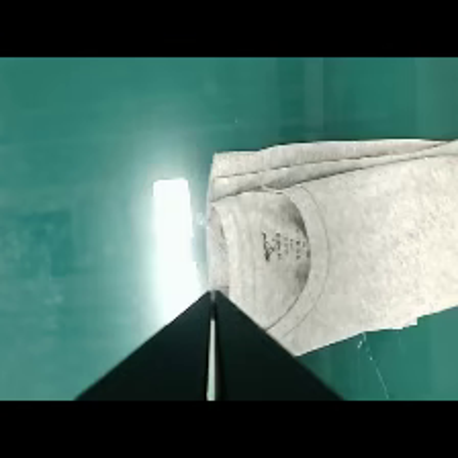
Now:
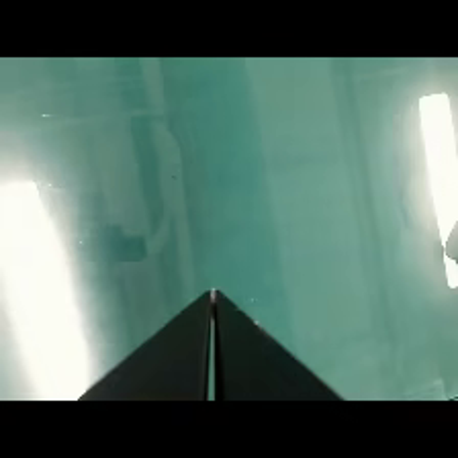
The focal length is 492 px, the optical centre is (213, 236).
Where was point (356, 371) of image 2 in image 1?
out of view
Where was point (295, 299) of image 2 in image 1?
out of view
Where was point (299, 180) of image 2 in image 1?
out of view
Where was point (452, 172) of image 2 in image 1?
out of view
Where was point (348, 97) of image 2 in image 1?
out of view
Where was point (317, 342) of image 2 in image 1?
out of view
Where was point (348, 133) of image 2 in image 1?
out of view
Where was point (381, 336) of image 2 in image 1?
out of view
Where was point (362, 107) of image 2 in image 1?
out of view
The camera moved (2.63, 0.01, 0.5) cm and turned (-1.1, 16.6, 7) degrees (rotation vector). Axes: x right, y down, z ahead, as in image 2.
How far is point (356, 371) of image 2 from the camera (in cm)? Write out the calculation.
Match in image 1: out of view, so can't triangulate
Estimated depth ≈ 32.0 cm
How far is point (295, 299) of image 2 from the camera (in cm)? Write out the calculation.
Match in image 1: out of view, so can't triangulate
Estimated depth ≈ 30.9 cm
